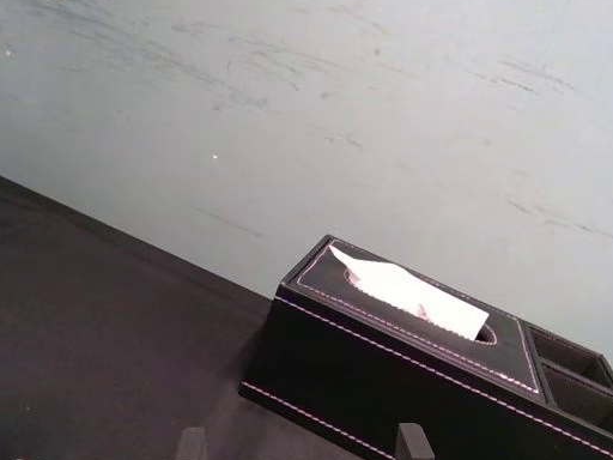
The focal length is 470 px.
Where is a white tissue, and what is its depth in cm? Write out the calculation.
Pixel: (384, 282)
Edge pixels: (336, 258), (481, 326)
Apparent span = √((481 − 336)² + (326 − 258)²) = 160 px
Physical span ≈ 10.9 cm
Distance = focal length × physical span ÷ apparent span = 470 × 10.9 ÷ 160 = 32.0 cm
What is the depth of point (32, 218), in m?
0.46
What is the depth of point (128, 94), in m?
0.72
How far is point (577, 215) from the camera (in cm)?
57.9
